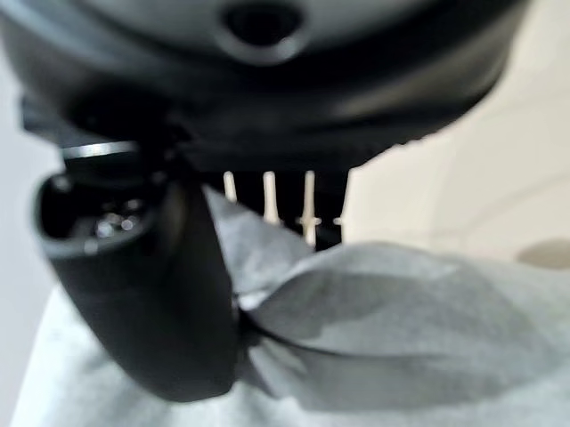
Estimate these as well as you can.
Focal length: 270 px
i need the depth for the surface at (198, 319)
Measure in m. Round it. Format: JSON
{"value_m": 0.08}
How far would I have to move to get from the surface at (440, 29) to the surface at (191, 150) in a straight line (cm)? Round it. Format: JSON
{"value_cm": 5}
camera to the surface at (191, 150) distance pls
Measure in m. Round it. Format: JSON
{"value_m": 0.06}
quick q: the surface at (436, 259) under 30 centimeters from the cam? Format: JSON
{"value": true}
